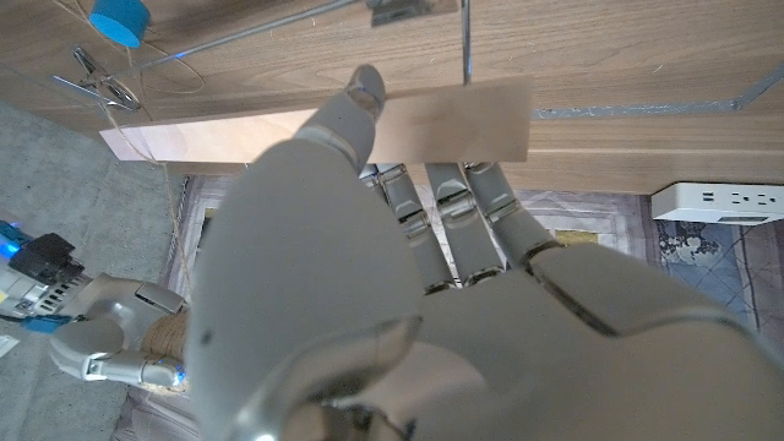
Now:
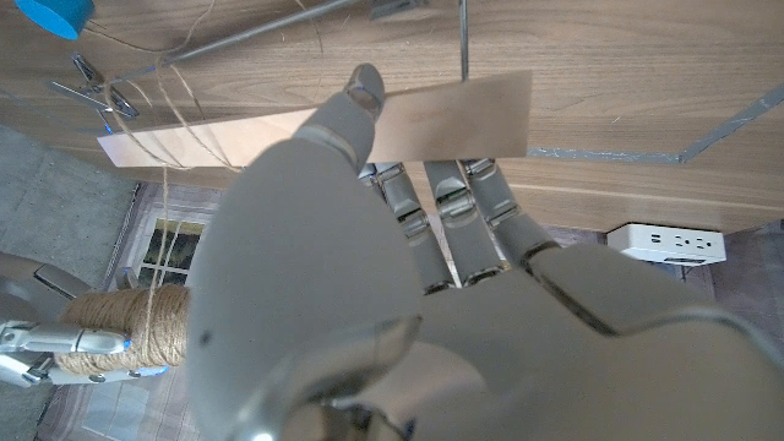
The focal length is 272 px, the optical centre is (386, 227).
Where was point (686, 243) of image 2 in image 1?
[745, 200]
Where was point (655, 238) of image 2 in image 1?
[708, 196]
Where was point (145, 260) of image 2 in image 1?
[198, 245]
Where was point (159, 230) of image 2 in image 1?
[208, 218]
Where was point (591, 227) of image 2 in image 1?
[633, 190]
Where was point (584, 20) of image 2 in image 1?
out of view
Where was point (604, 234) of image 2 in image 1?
[648, 197]
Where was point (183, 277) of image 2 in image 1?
hidden
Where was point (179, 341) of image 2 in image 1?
hidden
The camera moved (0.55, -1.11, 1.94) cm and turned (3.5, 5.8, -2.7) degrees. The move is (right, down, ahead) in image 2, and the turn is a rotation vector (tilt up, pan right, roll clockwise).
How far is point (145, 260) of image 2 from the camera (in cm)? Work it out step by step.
Match in image 1: (198, 245)
Lens distortion: small
Corrected for the turn = (198, 245) rotated by (-3.5, -5.8, 2.7) degrees = (152, 254)
Disparity in x = 152 - 145 = 7 px, too small to triangulate
Depth by eye: about 77.7 cm
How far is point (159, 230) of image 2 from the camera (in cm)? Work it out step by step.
Match in image 1: (208, 218)
Lens distortion: small
Corrected for the turn = (208, 218) rotated by (-3.5, -5.8, 2.7) degrees = (166, 225)
Disparity in x = 166 - 159 = 7 px, too small to triangulate
Depth by eye: about 79.3 cm
